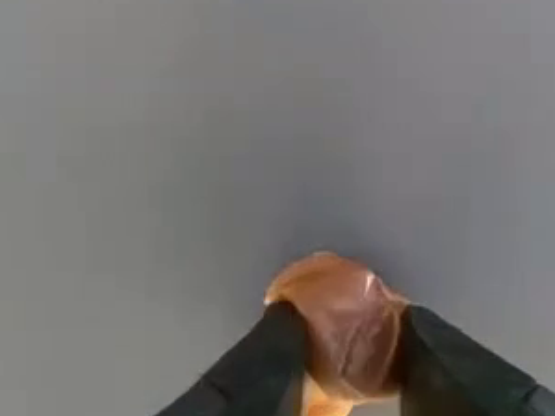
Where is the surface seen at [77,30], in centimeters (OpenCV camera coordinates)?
(-3.0, -2.7, 9.2)

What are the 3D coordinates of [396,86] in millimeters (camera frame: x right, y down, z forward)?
(18, -19, 92)

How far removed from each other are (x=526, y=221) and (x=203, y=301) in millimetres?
56

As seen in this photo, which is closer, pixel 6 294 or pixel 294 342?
pixel 294 342

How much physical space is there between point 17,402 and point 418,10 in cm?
10.0

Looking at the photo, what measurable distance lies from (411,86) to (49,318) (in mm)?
74

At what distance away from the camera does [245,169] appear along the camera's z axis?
0.10 meters

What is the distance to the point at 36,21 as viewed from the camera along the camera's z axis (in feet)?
0.30

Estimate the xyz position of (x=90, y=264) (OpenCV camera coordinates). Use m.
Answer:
(-0.032, 0.010, 0.104)

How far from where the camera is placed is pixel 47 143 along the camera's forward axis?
9.8 centimetres

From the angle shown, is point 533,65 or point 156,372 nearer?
point 533,65

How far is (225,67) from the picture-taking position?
9.2 cm

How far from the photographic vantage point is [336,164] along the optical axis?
9.6 cm

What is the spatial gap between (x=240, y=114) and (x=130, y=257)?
31 millimetres

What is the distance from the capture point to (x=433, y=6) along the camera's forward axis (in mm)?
88

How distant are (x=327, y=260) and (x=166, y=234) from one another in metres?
0.03

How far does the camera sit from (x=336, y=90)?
9.3 cm

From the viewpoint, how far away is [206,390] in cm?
7.1

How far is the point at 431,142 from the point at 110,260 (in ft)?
0.19

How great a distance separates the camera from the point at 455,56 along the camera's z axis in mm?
90
